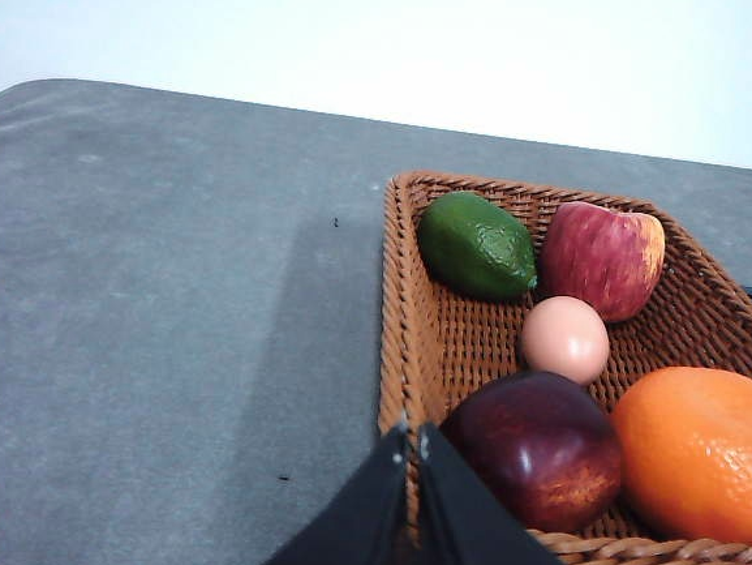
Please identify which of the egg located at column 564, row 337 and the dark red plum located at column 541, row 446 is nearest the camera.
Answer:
The dark red plum
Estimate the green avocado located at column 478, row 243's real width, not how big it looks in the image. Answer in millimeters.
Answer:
Roughly 59 millimeters
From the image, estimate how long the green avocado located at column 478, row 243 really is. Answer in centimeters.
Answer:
Roughly 8.3 centimeters
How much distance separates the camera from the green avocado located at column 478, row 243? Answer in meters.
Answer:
Roughly 0.350 meters
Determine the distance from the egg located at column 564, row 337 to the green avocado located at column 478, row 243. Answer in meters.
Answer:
Roughly 0.085 meters
